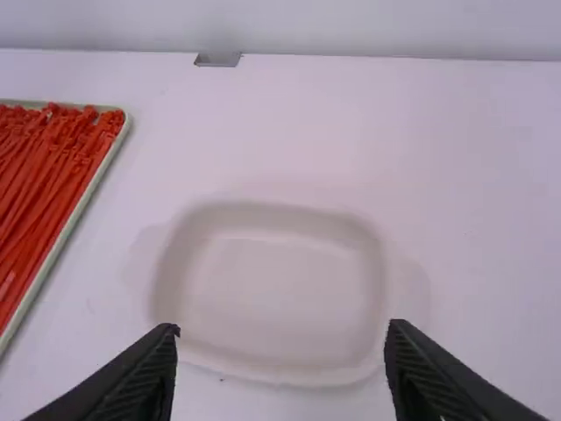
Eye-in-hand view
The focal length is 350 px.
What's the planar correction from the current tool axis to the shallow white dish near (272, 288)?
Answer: 1.0 centimeters left, 11.7 centimeters down.
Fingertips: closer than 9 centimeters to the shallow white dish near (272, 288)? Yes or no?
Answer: No.
